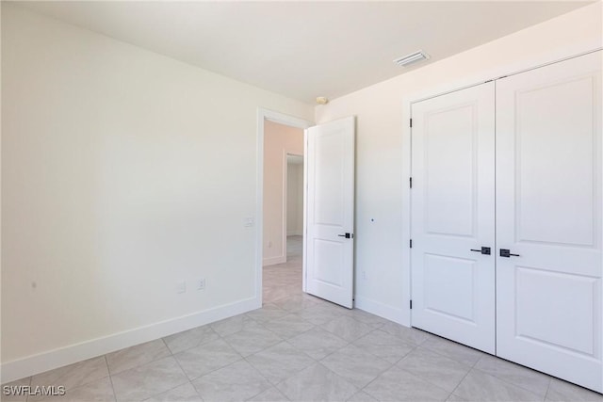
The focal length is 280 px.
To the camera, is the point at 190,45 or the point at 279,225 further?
the point at 279,225

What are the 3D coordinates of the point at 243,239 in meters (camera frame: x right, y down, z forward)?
(-0.69, 0.46, 3.27)

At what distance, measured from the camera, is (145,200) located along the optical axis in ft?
8.49

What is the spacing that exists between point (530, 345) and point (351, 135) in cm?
259

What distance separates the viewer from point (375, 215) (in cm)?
325

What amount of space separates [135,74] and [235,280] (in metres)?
2.31

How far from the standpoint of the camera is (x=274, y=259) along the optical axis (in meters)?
5.74

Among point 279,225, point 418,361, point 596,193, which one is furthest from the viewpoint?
point 279,225

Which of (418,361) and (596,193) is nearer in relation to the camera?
(596,193)

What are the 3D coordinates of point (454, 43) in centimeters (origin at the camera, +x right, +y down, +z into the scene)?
(134, -138, 241)

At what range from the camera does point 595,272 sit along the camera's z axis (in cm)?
191

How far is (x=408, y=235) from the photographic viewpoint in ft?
9.57

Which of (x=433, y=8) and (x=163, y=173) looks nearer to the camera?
(x=433, y=8)

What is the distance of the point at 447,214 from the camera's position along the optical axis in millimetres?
2650

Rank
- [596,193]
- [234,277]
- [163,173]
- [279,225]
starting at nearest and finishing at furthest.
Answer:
[596,193]
[163,173]
[234,277]
[279,225]

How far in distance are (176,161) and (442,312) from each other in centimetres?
302

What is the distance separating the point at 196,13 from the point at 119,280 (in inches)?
90.2

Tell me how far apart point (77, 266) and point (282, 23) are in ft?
8.38

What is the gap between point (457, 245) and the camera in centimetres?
258

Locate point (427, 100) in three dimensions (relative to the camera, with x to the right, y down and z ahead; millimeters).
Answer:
(1268, -1016, 2781)

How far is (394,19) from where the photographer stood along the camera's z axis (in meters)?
2.09

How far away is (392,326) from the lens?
9.66ft

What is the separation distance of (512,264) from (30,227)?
377 centimetres
